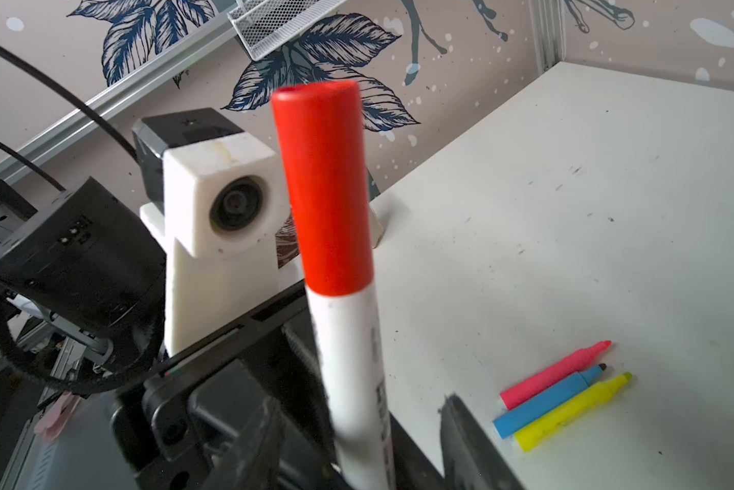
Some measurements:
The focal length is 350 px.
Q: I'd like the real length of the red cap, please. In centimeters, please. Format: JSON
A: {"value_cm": 3.7}
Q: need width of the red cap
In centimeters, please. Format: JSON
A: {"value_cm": 1.4}
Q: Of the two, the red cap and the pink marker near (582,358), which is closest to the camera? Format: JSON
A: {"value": "red cap"}
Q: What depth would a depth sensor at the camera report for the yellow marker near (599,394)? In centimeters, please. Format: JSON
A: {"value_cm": 31.1}
